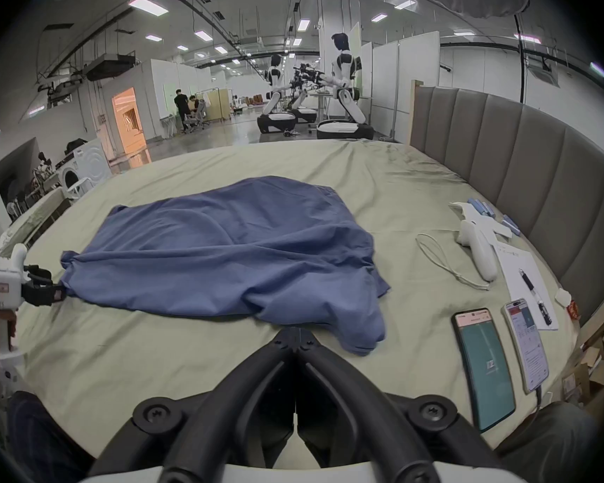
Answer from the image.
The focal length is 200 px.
For this image, is the spot at (209, 252) less than 5 inches away from the camera? True or false?
false
For this image, is the spot at (241, 348) less than 15 inches away from the camera? True or false?
true
For this image, is the spot at (138, 150) less than 300 inches away from the camera? True or false?
true
For this image, is the spot at (341, 76) less than 40 inches away from the camera? True or false?
false
For this image, is the spot at (238, 311) less than 4 inches away from the camera? True or false?
false
